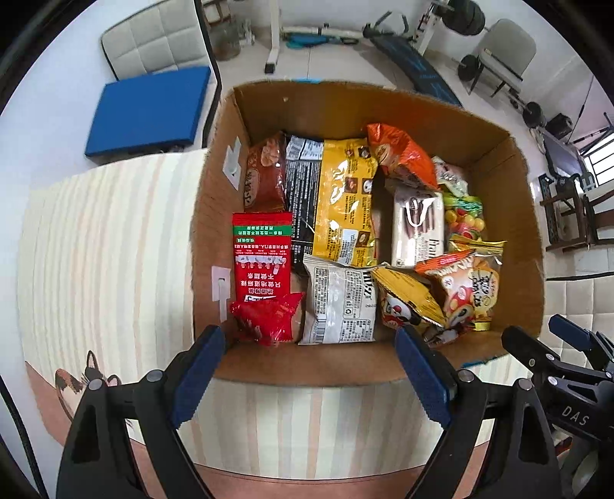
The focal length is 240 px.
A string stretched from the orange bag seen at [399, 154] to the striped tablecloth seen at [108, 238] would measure 39.1 cm.
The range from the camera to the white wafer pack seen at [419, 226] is 23.2 cm.
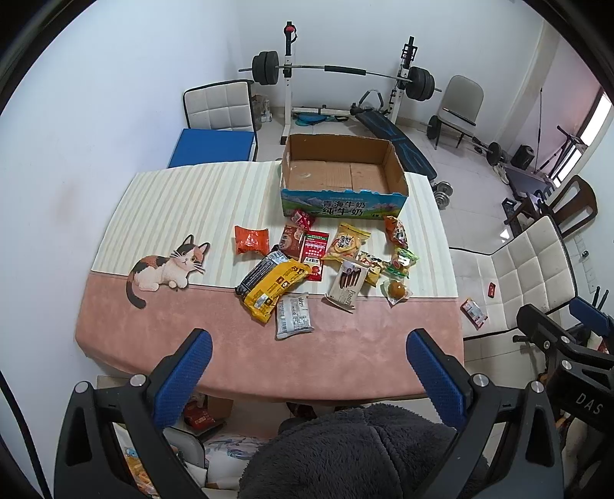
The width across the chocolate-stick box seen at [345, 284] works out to 6.0 cm.
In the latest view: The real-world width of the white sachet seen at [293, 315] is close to 7.5 cm.
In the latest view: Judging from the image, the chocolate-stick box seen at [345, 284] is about 11.3 cm long.
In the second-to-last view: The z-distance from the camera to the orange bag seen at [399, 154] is 19.8 cm.
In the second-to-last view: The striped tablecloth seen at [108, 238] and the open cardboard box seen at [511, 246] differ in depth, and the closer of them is the open cardboard box.
